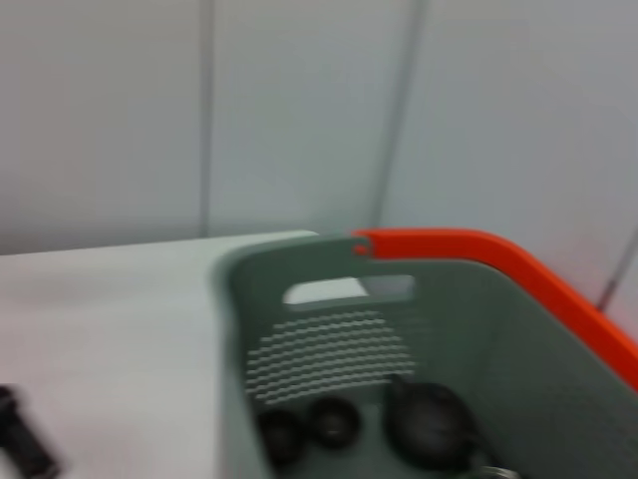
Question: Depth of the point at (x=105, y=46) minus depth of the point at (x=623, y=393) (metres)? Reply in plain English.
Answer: 0.188m behind.

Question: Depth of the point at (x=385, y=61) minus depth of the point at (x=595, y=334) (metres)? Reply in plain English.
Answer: 0.281m behind.

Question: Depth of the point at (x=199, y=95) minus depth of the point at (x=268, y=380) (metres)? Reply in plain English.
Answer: 0.147m behind.

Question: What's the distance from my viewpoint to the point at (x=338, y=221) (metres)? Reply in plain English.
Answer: The point at (x=338, y=221) sits about 0.810m away.

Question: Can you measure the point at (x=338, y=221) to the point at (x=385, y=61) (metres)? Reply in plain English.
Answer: It's about 0.220m.

